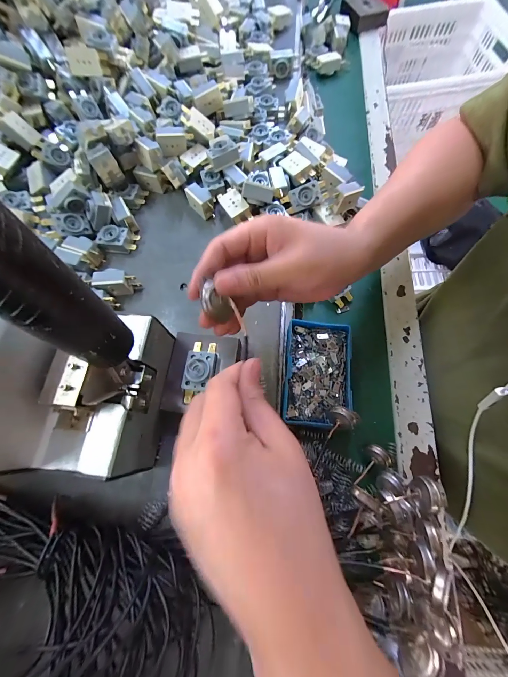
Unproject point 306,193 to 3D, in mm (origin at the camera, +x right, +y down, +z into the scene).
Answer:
(66, -181, 337)

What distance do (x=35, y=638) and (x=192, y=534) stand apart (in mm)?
242

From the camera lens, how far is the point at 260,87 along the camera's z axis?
41.6 cm

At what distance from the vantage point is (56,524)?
21.0cm

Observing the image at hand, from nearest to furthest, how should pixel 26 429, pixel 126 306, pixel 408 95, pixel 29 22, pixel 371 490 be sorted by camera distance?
pixel 26 429 → pixel 371 490 → pixel 126 306 → pixel 29 22 → pixel 408 95

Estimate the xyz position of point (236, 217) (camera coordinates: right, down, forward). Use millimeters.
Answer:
(-21, -150, 334)

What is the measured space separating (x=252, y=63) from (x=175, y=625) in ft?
2.23

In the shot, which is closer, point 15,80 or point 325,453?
point 325,453

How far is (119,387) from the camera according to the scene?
211 millimetres

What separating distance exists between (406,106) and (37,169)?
0.88 meters

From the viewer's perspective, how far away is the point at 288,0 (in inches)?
20.69

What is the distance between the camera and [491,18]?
79.8 cm

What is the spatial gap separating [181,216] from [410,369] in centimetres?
34.7

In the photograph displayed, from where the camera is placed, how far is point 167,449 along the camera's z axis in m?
0.27

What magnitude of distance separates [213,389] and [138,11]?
56.0 cm

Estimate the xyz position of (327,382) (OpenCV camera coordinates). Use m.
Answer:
(0.082, 0.050, 0.303)

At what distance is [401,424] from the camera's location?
0.29 meters

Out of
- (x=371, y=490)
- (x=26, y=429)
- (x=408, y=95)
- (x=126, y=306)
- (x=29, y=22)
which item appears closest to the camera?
(x=26, y=429)

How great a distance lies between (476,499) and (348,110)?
1.991 feet

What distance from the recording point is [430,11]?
0.80 metres

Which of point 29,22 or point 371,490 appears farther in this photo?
point 29,22

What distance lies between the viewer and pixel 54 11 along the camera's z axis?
1.158ft
